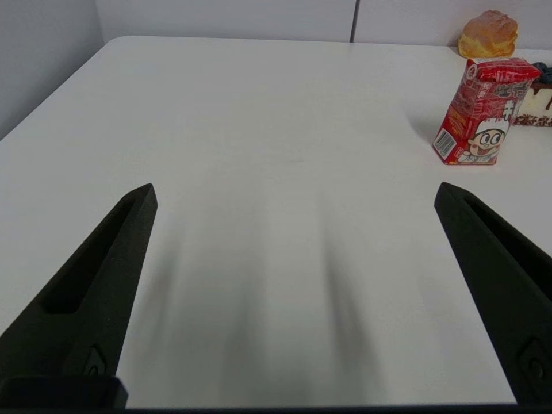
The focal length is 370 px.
The spot at (176, 250) is at a depth of 243 millimeters.
The spot at (246, 378) has a depth from the camera of 180 millimeters.
The depth at the spot at (25, 24) is 397 millimeters.
